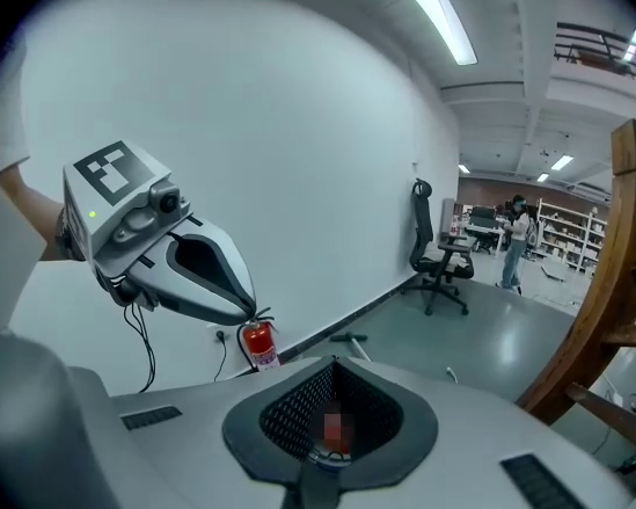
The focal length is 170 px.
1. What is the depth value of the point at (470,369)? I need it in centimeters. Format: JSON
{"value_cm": 72.4}
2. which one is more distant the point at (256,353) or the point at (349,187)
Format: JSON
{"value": "point at (349,187)"}
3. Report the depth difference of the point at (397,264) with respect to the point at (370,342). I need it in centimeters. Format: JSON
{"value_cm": 47.4}
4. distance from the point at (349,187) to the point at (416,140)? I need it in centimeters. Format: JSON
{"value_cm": 104.4}
